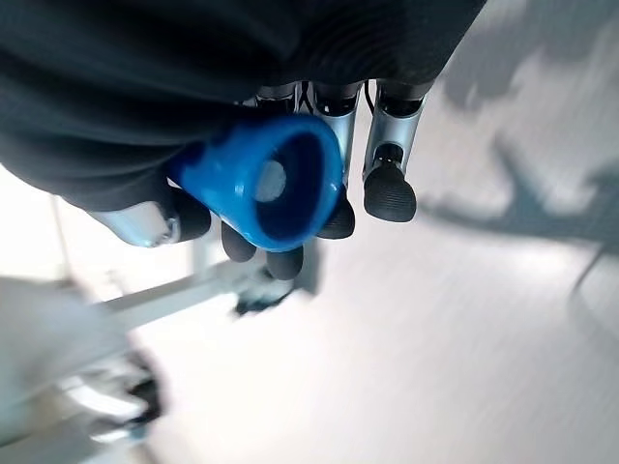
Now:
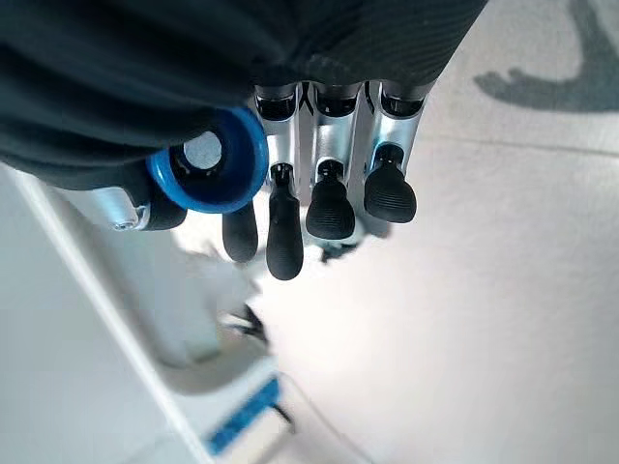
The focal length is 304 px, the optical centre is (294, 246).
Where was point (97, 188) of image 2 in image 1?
on the gripper
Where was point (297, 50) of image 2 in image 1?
on the gripper
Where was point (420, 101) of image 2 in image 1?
on the gripper
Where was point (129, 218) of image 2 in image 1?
on the gripper
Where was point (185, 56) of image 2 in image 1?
on the gripper
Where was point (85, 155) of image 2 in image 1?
on the gripper
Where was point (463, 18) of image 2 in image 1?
on the gripper
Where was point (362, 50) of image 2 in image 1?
on the gripper
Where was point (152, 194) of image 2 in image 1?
on the gripper
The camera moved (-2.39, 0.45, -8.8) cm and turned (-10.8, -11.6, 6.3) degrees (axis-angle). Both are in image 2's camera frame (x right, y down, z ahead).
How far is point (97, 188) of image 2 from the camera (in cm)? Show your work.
Same point in image 1: it moves with the camera, so can't triangulate
Depth by eye ≈ 6.2 cm
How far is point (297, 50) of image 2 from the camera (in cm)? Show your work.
Same point in image 1: it moves with the camera, so can't triangulate
Depth by eye ≈ 6.2 cm
